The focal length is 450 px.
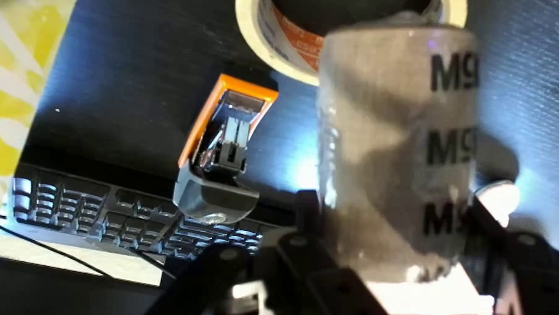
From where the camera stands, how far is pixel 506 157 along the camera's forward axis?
1.068 ft

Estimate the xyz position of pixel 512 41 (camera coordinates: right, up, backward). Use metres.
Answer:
(0.115, 0.057, -0.219)

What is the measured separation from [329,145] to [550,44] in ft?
0.483

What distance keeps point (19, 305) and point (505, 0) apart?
0.456m

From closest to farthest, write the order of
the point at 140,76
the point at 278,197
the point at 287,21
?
the point at 287,21, the point at 140,76, the point at 278,197

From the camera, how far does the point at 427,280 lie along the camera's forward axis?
0.144 metres

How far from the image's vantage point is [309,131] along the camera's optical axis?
1.063ft

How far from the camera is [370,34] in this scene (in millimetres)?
133

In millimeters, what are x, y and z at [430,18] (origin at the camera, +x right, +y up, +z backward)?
(67, 61, -199)

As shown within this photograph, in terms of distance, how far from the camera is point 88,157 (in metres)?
0.406

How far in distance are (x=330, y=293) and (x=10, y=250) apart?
27.24 inches

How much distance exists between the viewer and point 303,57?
22.5cm

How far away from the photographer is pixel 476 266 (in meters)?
0.138

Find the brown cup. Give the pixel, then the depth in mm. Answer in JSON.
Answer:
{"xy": [393, 117], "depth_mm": 133}

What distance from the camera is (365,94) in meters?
0.135

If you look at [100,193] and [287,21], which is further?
[100,193]

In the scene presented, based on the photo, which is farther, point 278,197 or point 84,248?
point 84,248

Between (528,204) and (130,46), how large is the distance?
1.165ft
